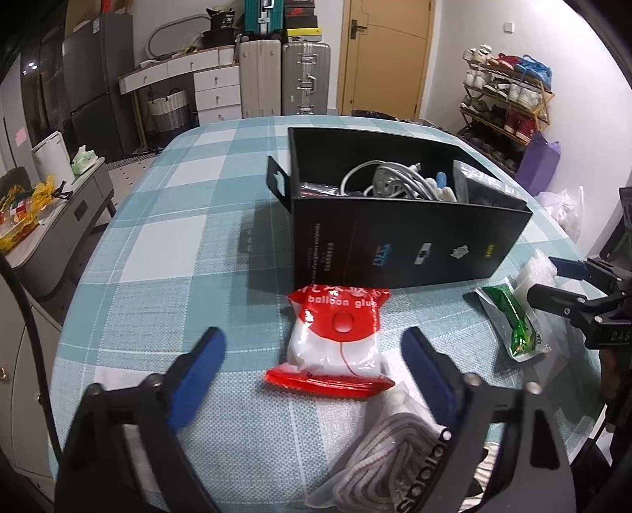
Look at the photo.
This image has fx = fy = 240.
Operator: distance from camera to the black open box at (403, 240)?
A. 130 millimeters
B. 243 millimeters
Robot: A.
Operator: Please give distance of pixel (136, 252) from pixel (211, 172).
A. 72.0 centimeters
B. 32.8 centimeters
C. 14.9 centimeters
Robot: C.
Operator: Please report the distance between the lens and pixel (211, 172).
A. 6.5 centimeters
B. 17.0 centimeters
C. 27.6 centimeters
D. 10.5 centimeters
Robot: C.
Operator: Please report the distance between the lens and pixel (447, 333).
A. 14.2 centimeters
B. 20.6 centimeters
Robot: A.
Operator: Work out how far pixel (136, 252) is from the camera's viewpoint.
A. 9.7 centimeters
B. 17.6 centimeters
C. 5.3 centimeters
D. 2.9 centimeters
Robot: B.
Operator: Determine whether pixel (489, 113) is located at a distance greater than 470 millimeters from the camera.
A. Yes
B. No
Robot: A.
